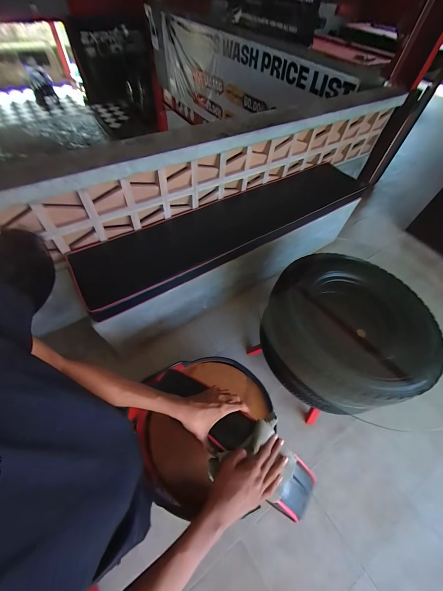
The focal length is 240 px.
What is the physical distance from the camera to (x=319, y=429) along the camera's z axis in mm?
1355

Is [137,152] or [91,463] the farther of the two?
[137,152]

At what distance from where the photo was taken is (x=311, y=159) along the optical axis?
73.71 inches

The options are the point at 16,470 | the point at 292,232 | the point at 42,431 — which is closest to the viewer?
the point at 16,470

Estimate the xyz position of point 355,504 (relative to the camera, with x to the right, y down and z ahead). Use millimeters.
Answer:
(673, 1053, 1187)

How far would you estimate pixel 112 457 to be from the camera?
35.3cm

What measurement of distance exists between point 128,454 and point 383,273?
1342 millimetres

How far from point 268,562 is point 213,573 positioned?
24.4 cm

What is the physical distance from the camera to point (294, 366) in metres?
1.001

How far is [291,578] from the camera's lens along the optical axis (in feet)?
3.299

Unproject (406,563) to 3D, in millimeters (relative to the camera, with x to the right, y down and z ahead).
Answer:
(837, 1213, 1067)

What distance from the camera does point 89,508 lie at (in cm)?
27.0

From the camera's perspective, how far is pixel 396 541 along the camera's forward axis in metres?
1.109

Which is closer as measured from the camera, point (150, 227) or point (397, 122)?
point (150, 227)

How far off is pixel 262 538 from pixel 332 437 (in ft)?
1.971

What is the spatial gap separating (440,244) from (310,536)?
2.372 meters

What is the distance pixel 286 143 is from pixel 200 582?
7.831ft

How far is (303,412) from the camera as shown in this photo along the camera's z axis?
1.374m

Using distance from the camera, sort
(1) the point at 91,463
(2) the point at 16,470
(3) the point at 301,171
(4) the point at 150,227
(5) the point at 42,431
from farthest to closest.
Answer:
1. (3) the point at 301,171
2. (4) the point at 150,227
3. (1) the point at 91,463
4. (5) the point at 42,431
5. (2) the point at 16,470

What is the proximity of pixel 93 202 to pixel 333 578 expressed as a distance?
6.542 feet

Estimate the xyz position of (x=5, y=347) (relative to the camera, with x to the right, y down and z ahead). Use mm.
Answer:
(-225, 54, 245)

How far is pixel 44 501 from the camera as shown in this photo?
22.1cm

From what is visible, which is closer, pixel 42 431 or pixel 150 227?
pixel 42 431
